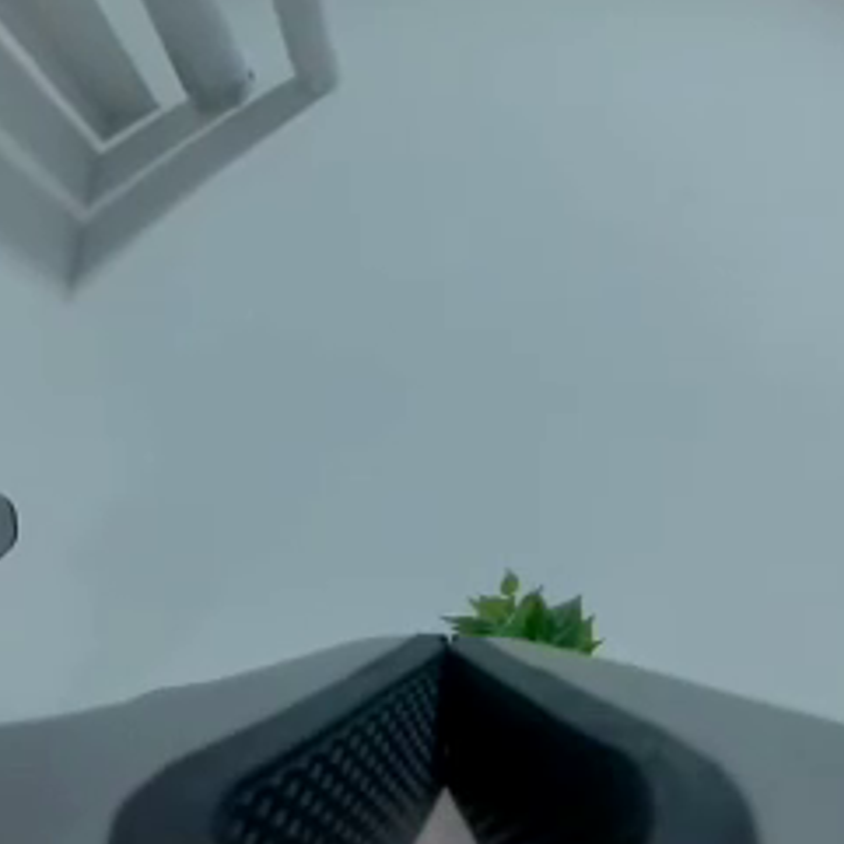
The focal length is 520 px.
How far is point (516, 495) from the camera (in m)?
0.751
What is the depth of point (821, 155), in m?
0.914
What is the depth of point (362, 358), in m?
0.803
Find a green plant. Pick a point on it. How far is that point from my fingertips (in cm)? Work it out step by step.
Where the fingertips would meet: at (411, 632), depth ~ 10.7 cm
Green plant: at (527, 614), depth ~ 63.7 cm
Forward = object depth - fingertip depth = 63.7 - 10.7 = 53.0 cm
Right of the fingertips ~ 11.2 cm
Down from the fingertips ~ 24.1 cm
Total distance = sqrt(forward**2 + right**2 + down**2) = sqrt(53.0**2 + 11.2**2 + 24.1**2) = 59.3 cm
